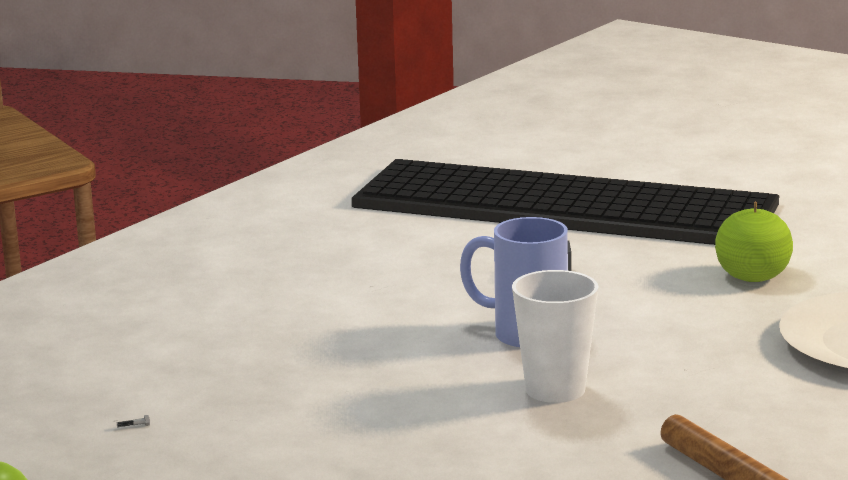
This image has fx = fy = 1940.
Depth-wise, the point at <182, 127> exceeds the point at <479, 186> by 2.62 m.
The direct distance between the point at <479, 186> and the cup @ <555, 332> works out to 0.51 m.
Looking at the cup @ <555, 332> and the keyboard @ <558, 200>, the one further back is the keyboard.
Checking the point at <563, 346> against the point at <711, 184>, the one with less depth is the point at <563, 346>.
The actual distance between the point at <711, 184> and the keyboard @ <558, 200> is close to 0.19 m.
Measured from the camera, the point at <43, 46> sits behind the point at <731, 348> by 3.48 m.
